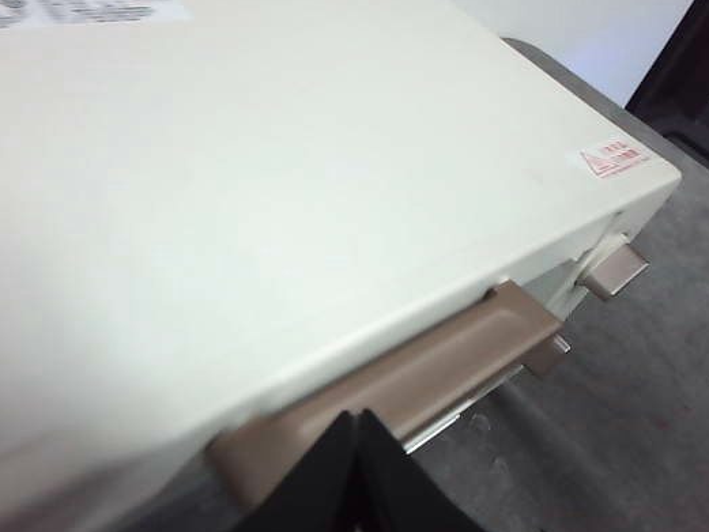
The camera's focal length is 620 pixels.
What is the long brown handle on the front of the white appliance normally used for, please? Pulling the door open and closed
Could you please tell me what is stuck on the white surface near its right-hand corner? A red and white warning sticker
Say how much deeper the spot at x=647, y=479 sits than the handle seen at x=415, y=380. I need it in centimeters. Roughly 24.9 cm
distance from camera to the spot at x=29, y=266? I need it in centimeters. Roughly 16.6 cm
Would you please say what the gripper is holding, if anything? The gripper does not appear to be holding anything.
